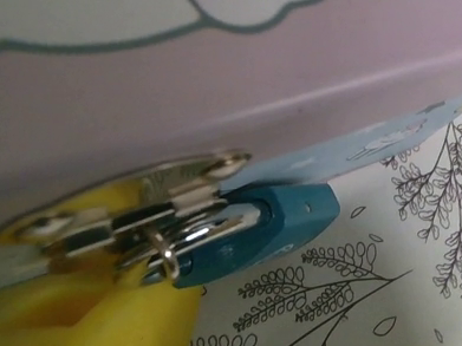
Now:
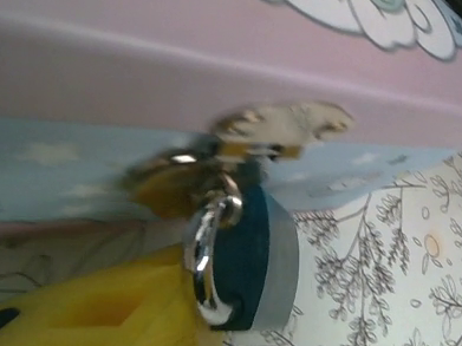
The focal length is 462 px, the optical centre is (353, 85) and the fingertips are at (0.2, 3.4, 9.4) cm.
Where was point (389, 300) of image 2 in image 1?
out of view
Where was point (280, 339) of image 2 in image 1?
[359, 271]
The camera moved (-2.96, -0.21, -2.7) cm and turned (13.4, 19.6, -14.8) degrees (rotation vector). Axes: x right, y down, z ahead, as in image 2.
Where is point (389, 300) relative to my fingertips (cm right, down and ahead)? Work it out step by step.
Match in image 1: out of view, so can't triangulate
Depth by eye ≈ 15.3 cm
Right of the camera = (x - centre x) × depth / focal length = (389 - 353) × 15.3 / 462 = 1.2 cm
Down from the camera = (y - centre y) × depth / focal length = (300 - 85) × 15.3 / 462 = 7.1 cm
Offset = (right, down, depth) - fingertips = (1.2, 7.1, 15.3) - (0.2, 3.4, 9.4) = (1.0, 3.7, 5.9) cm
If I closed now, would that point be between the fingertips? no
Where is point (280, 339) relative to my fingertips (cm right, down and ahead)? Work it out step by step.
Match in image 1: (359, 271)
Lens distortion: small
With the camera's turn undone = (359, 271) rotated by (-13.4, -19.6, 14.8) degrees = (108, 406)
Parallax in x = 108 - 280 = -172 px
Pixels from centre = 108 - 353 = -245 px
Depth = (focal length × move right - pixels from centre × move ahead) / parallax = (462 × (-2.96) - (-245) × (-2.7)) / (-172) = (-1367.52 - 661.5) / (-172) = -2029.02 / (-172) = 11.8 cm
Right of the camera = (x - centre x) × depth / focal length = (280 - 353) × 11.8 / 462 = -1.9 cm
Down from the camera = (y - centre y) × depth / focal length = (339 - 85) × 11.8 / 462 = 6.5 cm
Offset = (right, down, depth) - fingertips = (-1.9, 6.5, 11.8) - (0.2, 3.4, 9.4) = (-2.1, 3.1, 2.4) cm
If I closed now, would that point be between the fingertips? no
